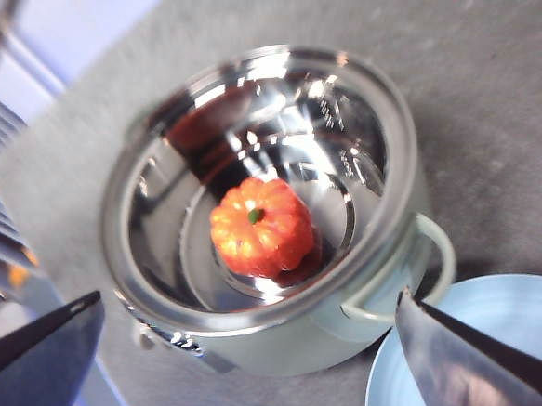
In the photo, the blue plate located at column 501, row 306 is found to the right of the gripper.
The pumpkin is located 6.7 inches from the end effector's fingertips.
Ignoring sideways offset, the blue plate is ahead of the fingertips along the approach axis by 5.8 inches.
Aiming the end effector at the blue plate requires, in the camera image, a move down.
